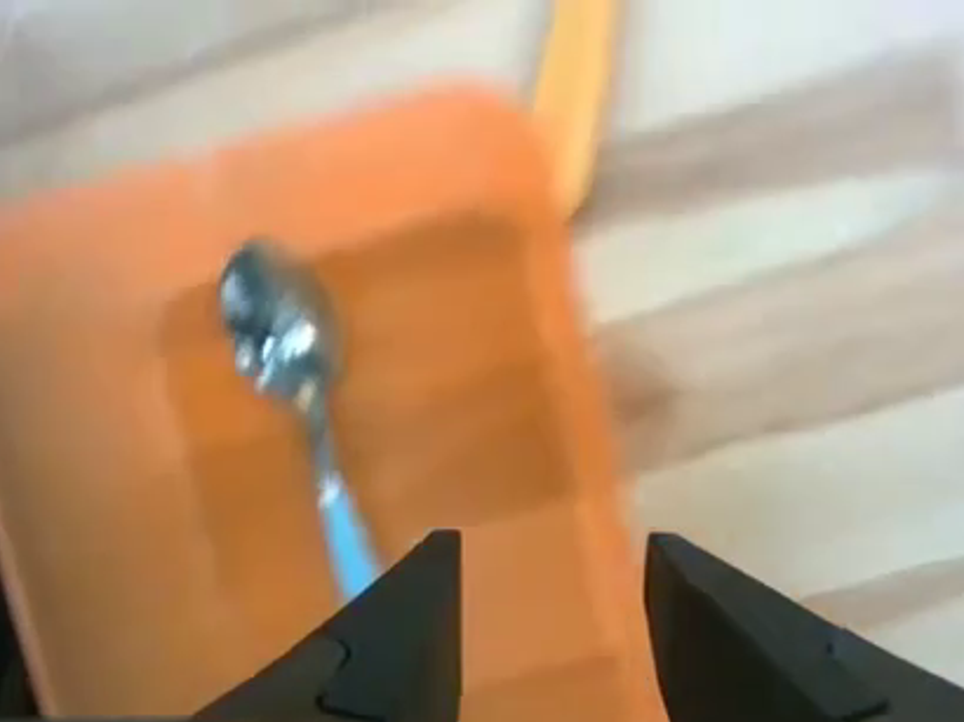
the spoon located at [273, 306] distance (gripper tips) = 0.11 meters
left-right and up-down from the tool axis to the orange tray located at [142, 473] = left by 0.11 meters / down by 0.03 meters
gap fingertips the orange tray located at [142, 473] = 0.16 meters
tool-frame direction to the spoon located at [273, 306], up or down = up
